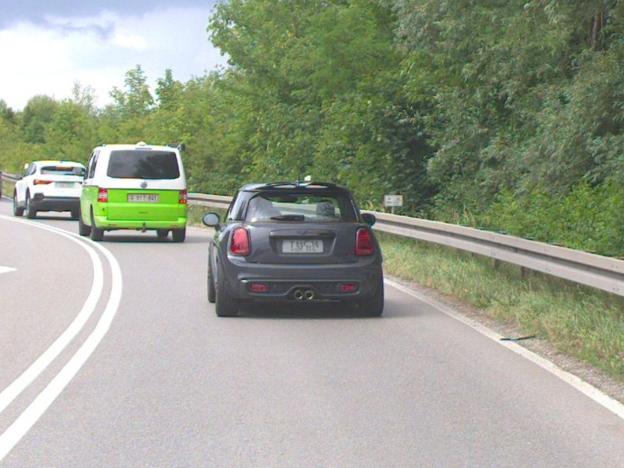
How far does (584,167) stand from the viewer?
3894 cm

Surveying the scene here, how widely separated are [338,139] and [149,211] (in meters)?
12.0

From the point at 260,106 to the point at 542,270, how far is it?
3888cm

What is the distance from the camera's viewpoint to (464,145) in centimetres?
4510

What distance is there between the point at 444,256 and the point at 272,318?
10.9 meters

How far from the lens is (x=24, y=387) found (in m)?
16.8

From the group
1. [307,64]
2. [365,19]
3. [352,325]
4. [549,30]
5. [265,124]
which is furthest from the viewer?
[265,124]

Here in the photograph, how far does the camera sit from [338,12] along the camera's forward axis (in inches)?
2355

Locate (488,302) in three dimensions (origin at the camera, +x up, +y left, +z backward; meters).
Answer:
(-0.77, -1.99, -26.64)

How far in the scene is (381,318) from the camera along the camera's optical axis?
2491 cm

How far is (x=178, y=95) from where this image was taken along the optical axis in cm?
7702

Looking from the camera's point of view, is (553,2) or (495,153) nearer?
(553,2)

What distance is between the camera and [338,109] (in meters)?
58.8

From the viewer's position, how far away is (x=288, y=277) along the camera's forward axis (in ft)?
77.3

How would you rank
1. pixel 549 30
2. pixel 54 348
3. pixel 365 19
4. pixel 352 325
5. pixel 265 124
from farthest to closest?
pixel 265 124 > pixel 365 19 > pixel 549 30 > pixel 352 325 > pixel 54 348

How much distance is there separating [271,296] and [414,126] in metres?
27.1

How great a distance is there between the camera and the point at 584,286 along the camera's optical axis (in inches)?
950

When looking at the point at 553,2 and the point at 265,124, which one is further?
the point at 265,124

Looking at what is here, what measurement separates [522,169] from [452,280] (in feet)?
36.9

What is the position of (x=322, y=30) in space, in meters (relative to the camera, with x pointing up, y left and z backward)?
(5.18, -0.26, -60.71)

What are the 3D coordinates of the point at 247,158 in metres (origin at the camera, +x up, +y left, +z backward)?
(2.16, 1.86, -68.39)

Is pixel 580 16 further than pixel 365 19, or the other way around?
pixel 365 19

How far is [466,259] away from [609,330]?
506 inches
